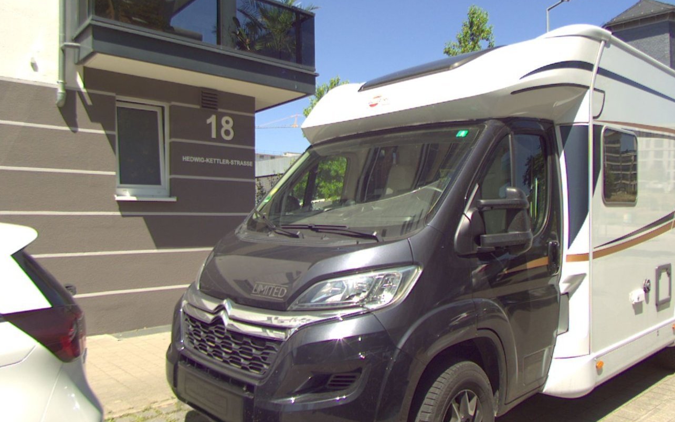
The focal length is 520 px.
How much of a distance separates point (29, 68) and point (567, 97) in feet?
19.3

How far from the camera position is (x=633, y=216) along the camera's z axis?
4123 millimetres

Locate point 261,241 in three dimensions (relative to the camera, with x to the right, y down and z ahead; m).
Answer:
(-0.48, 0.18, 3.23)

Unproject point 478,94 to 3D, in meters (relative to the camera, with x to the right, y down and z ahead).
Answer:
(0.86, -0.68, 3.23)

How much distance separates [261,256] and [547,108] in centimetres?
209

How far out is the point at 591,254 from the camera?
3607mm

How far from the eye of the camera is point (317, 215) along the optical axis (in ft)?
11.0

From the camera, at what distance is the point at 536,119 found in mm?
3466

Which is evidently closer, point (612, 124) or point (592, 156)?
point (592, 156)

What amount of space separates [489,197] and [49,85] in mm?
5609

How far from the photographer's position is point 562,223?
3571 mm

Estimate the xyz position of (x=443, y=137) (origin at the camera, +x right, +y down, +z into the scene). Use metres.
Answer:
(0.68, -0.46, 3.41)

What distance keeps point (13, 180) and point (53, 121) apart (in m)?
0.83

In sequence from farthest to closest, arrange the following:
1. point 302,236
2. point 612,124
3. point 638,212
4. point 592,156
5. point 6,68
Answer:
point 6,68 > point 638,212 > point 612,124 > point 592,156 > point 302,236

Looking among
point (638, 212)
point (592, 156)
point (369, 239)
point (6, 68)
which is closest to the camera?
point (369, 239)

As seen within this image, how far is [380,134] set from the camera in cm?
382

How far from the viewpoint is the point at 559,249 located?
343 centimetres

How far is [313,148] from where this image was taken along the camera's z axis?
4365 mm

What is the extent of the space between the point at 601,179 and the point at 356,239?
1.87 metres

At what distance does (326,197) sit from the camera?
352 centimetres

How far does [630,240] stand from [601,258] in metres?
0.55

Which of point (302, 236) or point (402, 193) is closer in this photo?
point (302, 236)

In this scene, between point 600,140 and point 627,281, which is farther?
point 627,281
